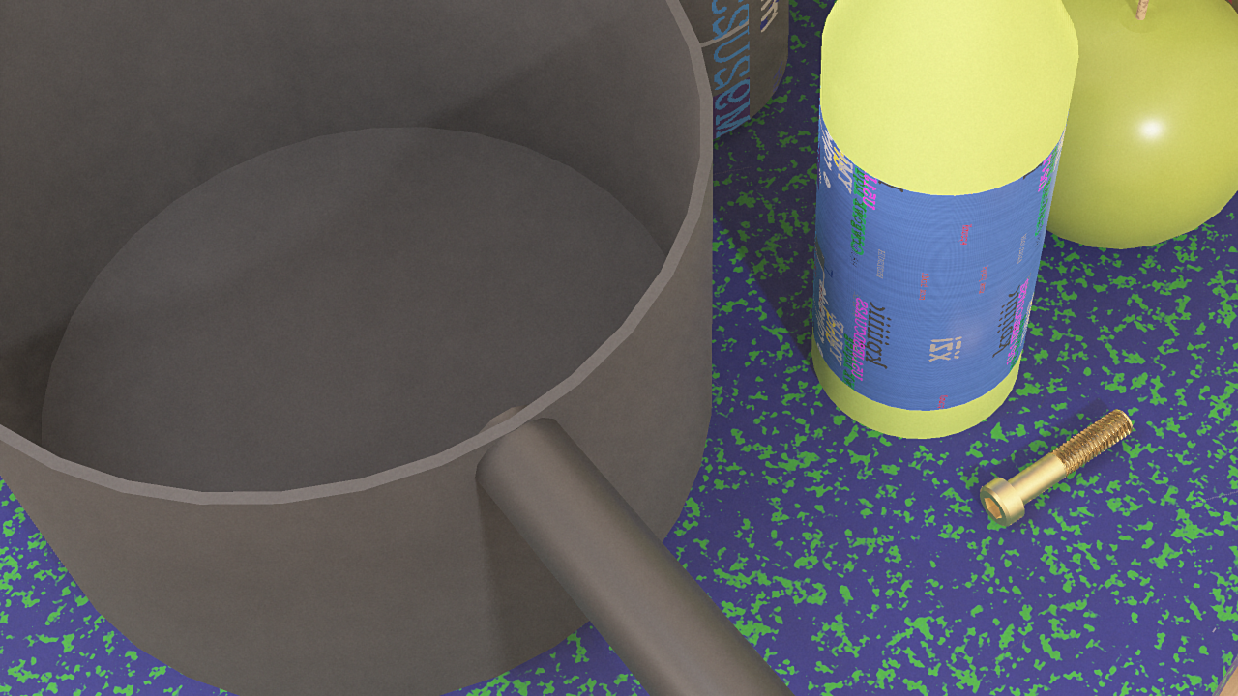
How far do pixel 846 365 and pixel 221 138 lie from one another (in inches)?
8.04

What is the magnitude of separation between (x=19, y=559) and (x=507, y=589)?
0.151 m

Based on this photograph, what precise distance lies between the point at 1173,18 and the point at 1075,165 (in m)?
0.047

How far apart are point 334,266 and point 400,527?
0.555ft

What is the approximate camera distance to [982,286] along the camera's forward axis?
0.500 m

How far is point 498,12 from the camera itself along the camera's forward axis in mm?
572

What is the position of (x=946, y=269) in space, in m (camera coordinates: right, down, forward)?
(0.079, -0.019, 0.490)

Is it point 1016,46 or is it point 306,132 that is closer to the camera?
point 1016,46

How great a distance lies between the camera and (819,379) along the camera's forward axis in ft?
1.866

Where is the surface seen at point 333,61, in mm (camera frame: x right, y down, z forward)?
(-85, -85, 600)

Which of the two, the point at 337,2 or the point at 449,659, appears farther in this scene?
the point at 337,2

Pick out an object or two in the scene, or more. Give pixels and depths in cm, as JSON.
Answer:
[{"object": "bolt", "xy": [1051, 468], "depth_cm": 53.9}]

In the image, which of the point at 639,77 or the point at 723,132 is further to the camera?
the point at 723,132

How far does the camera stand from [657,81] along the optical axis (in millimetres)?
531

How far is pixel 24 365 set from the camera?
0.564 m

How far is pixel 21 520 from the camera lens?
1.842 ft

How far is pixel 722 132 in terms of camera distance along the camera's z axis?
61.2cm

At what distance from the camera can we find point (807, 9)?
25.48 inches
